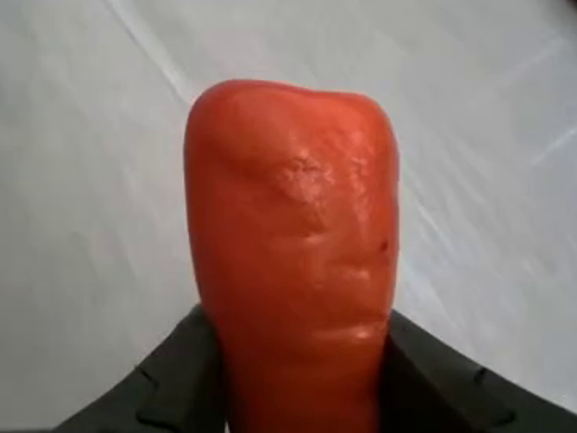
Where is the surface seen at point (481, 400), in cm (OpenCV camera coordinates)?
(2.5, 2.4, 6.6)

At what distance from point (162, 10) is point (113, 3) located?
2.7 cm

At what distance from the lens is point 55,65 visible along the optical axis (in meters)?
0.263

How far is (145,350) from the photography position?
22.5 cm

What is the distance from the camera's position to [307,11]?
28.3 cm

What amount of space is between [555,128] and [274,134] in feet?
0.772

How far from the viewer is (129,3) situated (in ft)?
0.908

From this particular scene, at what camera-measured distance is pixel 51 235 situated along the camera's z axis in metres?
0.237

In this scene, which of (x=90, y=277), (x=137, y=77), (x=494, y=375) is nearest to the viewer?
(x=494, y=375)

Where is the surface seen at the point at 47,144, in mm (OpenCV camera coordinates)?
(-122, -37, 250)

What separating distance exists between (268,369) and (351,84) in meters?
0.212

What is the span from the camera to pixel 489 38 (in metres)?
0.285

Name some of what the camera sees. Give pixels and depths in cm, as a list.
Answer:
- orange-red carrot (294,222): 8.2 cm

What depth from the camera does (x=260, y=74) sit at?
27.0cm

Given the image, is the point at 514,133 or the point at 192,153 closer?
the point at 192,153

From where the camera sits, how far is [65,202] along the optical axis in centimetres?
24.2

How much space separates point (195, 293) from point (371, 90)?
13.7 cm

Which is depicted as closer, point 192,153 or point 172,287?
point 192,153
